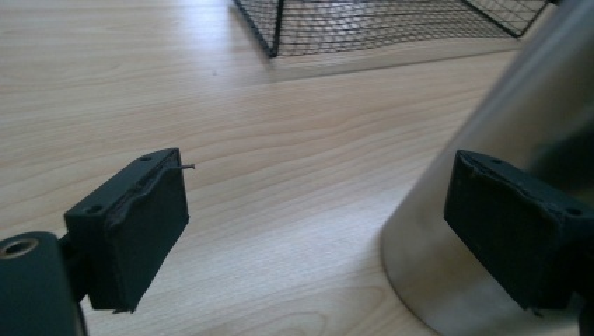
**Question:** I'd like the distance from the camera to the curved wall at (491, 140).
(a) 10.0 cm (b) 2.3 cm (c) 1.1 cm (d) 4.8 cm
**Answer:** (a)

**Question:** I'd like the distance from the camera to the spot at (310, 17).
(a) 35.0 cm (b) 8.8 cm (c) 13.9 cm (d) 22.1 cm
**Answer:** (a)

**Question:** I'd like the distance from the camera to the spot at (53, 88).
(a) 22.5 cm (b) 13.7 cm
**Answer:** (a)

